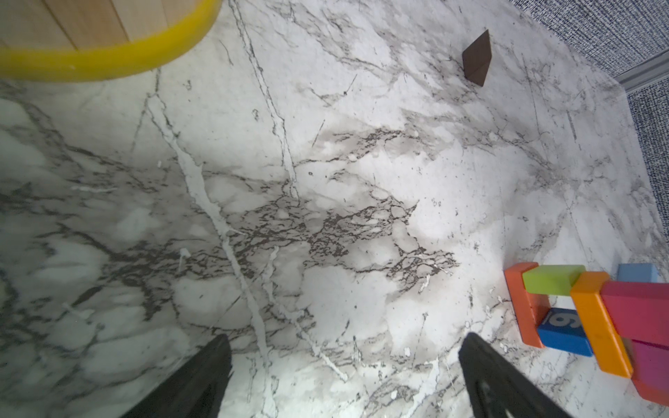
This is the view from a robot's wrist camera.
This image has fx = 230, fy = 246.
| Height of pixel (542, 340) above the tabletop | 16 millimetres |
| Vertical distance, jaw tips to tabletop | 38 millimetres |
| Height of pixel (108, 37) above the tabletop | 19 millimetres |
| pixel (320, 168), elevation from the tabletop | 0 millimetres |
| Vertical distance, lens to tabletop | 131 millimetres |
